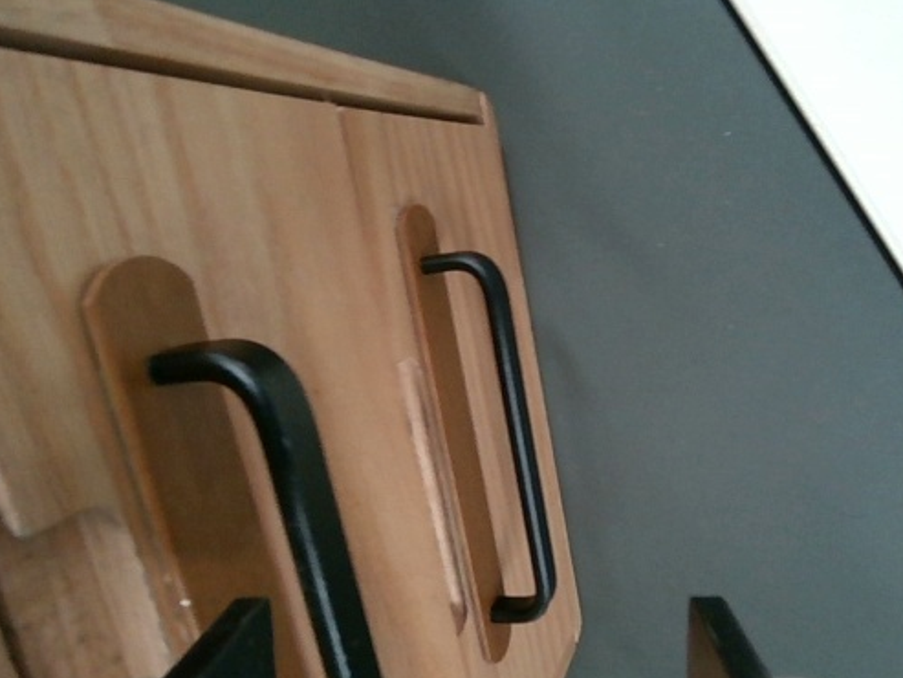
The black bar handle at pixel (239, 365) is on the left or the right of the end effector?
Left
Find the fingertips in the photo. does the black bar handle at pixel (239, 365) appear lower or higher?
Higher
